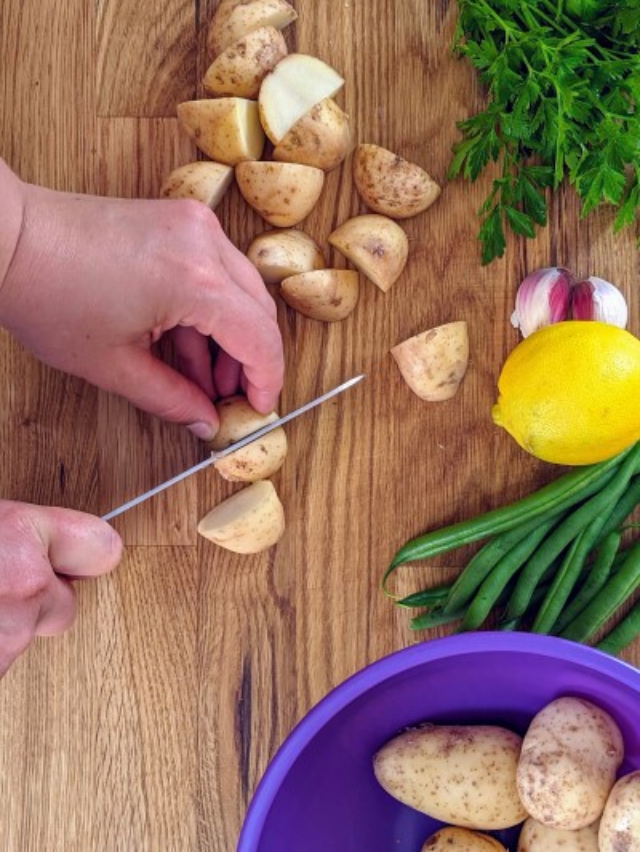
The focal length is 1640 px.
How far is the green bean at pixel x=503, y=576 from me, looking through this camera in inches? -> 32.0 inches
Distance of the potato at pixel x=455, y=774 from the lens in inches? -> 31.1 inches
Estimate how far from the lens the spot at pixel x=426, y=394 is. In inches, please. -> 32.6 inches
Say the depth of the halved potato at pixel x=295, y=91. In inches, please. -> 32.3 inches
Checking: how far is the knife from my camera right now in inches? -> 32.0 inches
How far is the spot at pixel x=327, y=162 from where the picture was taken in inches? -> 32.7 inches
